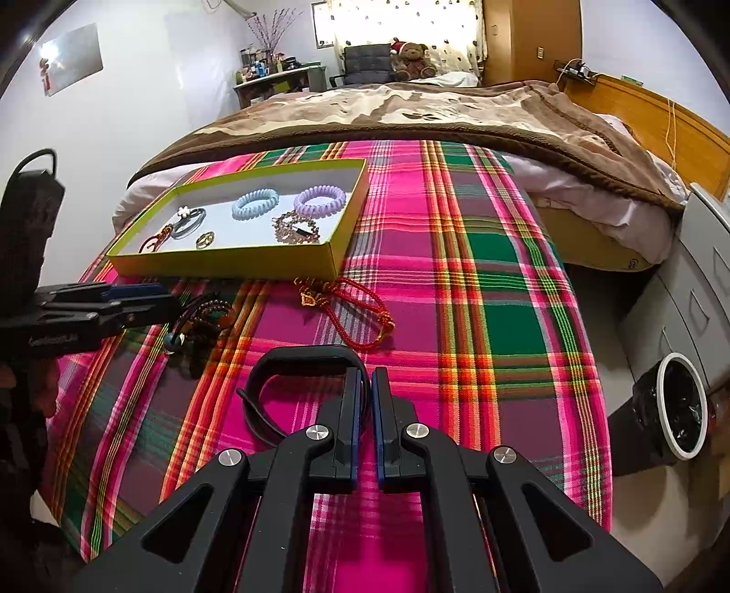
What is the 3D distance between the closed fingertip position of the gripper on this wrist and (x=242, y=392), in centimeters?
6.5

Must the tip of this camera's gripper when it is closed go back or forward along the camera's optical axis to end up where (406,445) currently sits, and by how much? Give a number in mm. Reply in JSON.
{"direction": "back", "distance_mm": 61}

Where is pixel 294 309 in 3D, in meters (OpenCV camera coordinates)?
(-0.045, 0.002, 0.180)

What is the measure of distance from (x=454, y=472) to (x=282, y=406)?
105 mm

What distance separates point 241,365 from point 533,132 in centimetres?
67.5

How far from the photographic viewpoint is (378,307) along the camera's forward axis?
161 mm

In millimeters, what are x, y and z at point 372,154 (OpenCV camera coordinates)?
(12, -212, 352)

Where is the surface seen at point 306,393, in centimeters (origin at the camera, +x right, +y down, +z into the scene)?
(-3.0, 4.6, 14.1)

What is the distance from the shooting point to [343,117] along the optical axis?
77.7cm

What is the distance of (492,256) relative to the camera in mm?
195

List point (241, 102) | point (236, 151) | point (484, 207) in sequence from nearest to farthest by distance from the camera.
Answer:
1. point (484, 207)
2. point (236, 151)
3. point (241, 102)

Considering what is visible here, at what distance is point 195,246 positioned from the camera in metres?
0.25

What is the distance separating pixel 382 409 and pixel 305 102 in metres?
1.52

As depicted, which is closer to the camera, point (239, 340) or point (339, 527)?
point (339, 527)

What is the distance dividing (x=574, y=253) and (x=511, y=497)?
722 millimetres

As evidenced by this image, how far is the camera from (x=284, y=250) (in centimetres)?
17.3

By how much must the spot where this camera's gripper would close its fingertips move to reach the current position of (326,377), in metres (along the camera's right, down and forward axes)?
(-0.020, 0.002, 0.017)

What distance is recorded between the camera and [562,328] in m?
0.15

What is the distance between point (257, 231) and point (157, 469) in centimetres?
21.4

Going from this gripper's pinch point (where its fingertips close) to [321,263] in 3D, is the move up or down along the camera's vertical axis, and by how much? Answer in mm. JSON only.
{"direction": "up", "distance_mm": 64}

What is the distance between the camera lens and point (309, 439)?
69 millimetres

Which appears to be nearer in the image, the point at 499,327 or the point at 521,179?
the point at 499,327

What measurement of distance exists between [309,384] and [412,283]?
0.307 ft

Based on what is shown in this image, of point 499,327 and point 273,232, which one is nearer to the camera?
point 499,327

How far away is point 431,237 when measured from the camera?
0.707ft

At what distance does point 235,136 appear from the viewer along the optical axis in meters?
0.71

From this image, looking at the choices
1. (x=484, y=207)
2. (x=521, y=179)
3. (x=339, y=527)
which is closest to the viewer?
(x=339, y=527)
